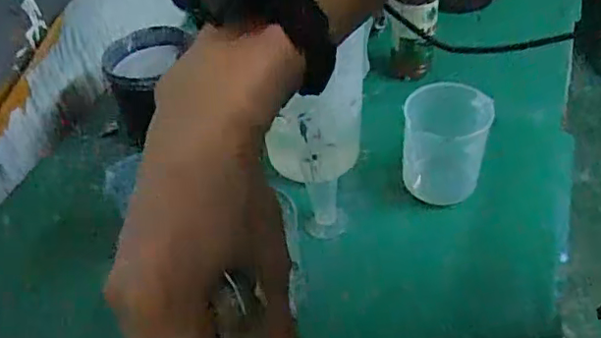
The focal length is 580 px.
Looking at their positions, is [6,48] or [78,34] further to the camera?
[78,34]

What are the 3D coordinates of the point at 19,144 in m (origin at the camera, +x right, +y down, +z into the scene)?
(-0.387, -0.033, 0.793)

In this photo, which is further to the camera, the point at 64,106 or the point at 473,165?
the point at 64,106

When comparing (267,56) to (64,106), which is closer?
(267,56)

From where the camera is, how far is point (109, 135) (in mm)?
795

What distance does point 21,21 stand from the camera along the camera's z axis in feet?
2.386

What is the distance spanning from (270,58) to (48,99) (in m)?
0.632

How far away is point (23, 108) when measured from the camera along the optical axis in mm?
778

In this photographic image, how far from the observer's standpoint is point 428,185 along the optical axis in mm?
652

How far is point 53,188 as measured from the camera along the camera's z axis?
77.5 centimetres

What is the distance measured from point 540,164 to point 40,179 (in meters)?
0.649

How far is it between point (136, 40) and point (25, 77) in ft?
0.493

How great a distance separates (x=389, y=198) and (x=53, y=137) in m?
0.489

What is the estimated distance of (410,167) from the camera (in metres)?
0.639

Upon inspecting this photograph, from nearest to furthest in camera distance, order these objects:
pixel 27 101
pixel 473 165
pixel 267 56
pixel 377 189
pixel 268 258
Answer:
pixel 267 56 → pixel 268 258 → pixel 473 165 → pixel 377 189 → pixel 27 101

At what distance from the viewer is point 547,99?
740 mm

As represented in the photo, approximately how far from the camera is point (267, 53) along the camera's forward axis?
266mm

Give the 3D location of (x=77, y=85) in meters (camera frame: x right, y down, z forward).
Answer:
(-0.323, -0.120, 0.832)

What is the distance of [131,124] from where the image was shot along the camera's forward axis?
2.467 feet

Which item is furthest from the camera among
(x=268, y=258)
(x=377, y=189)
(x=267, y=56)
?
(x=377, y=189)

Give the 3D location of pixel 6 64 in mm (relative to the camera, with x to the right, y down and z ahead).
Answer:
(-368, -131, 721)

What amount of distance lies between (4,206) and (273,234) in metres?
0.577

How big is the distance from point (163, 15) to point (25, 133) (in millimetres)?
302
